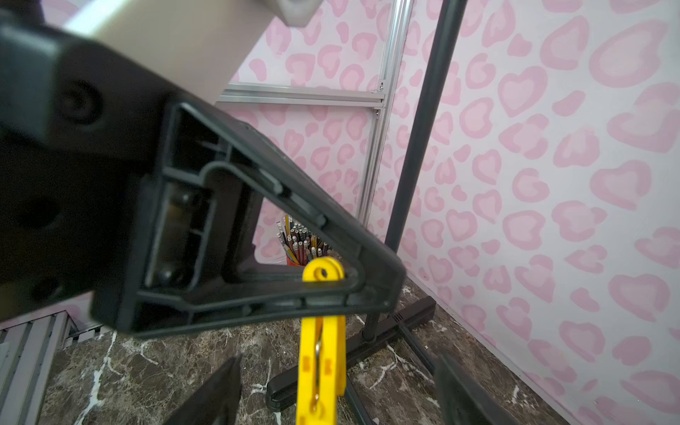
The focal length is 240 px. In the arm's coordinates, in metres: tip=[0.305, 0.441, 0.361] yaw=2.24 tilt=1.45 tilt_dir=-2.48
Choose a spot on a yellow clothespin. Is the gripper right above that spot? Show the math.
Yellow clothespin: at (322, 374)
Where the gripper would land: (339, 349)
Gap right in the image ≈ -0.006 m
Gap up in the image ≈ -0.014 m
Image right, in the arm's axes = (cos(yaw), sin(yaw)) = (cos(2.24), sin(2.24)) = (-0.620, 0.784)
Image up, in the arm's axes = (-sin(yaw), cos(yaw)) = (-0.784, -0.620)
Move = gap right × image right + gap up × image up = -0.006 × (-0.620, 0.784) + (-0.014) × (-0.784, -0.620) = (0.015, 0.004) m
New position = tip + move = (0.305, 0.441) + (0.015, 0.004) = (0.320, 0.445) m
Distance to move = √(0.015² + 0.004²) = 0.016 m
Lined up (within 0.02 m)? 0.016 < 0.02, so yes
